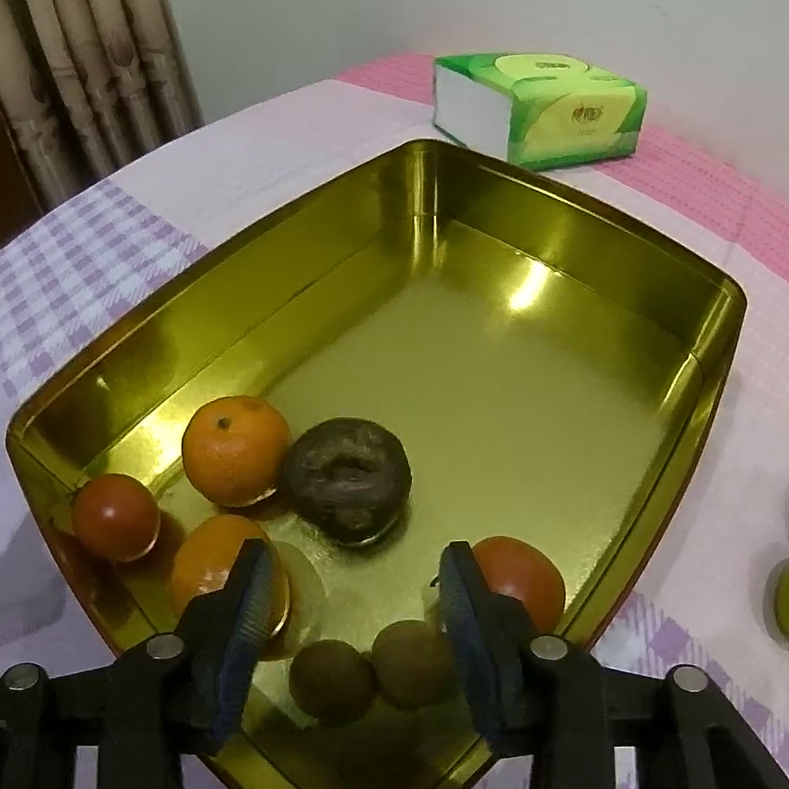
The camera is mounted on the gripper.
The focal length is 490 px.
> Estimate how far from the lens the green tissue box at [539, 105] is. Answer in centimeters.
24 cm, roughly.
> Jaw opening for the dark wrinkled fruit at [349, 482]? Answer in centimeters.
Something like 4 cm.
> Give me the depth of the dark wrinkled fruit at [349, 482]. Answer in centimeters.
Maybe 15 cm.
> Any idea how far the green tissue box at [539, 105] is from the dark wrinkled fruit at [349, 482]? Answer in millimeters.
About 258 mm, straight-line.
